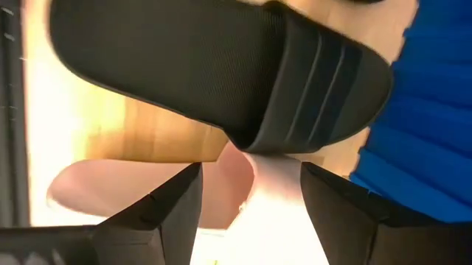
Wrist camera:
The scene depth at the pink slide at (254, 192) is 14.3 cm.
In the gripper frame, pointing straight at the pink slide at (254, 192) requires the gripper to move down.
